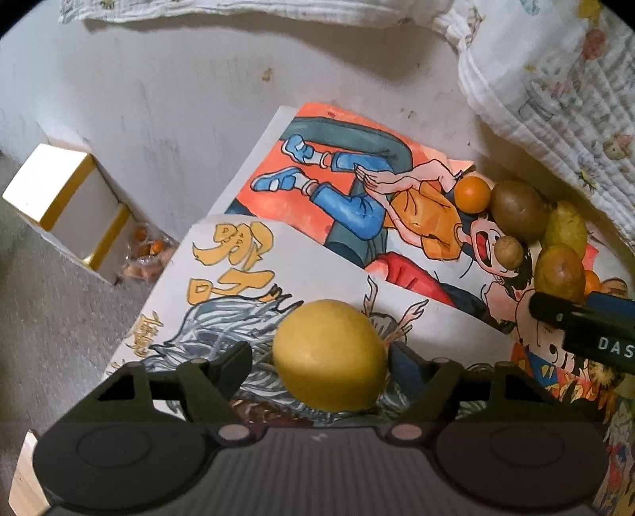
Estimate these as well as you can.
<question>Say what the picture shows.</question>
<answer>It shows a black gripper at a large yellow fruit on illustrated paper, with more fruit, a printed cloth and a white and gold box around it.</answer>
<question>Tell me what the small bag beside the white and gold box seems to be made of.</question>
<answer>It seems to be made of clear plastic.</answer>
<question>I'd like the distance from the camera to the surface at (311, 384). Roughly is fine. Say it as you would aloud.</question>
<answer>five inches</answer>
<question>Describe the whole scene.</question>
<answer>A black gripper reaches in from the bottom of the view, with a large round yellow fruit between its fingers. Beneath and beyond it are colourful illustrated sheets with cartoon figures, and several brown, green and orange fruits sit on the right. A pale printed cloth lies along the top, and a white and gold box stands on the left beside a small clear bag.</answer>
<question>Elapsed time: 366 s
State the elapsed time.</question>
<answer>366 seconds</answer>
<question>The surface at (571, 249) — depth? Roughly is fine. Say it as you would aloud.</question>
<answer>seven inches</answer>
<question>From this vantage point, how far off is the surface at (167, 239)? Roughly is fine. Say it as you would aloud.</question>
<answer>thirty-one inches</answer>
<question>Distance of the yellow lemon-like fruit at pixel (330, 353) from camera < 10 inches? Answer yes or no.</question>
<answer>yes</answer>
